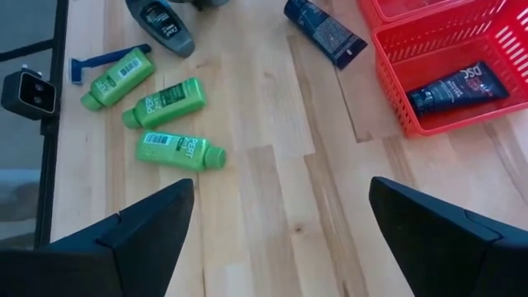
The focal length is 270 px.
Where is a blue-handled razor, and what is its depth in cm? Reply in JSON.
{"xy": [106, 59], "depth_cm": 36.2}
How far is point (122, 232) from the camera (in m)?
0.063
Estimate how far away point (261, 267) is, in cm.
26.2
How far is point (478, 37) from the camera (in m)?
0.287
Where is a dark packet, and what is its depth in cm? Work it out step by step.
Pixel: (454, 87)
Edge pixels: (452, 72), (461, 107)
Size in the image = √((461 − 452)² + (107 − 72)²) = 36 px
Real size ≈ 3.7 cm
Depth = focal length × real size ÷ size in the image = 270 × 3.7 ÷ 36 = 27.8 cm
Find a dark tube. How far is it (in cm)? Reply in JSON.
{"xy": [327, 31], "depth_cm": 30.6}
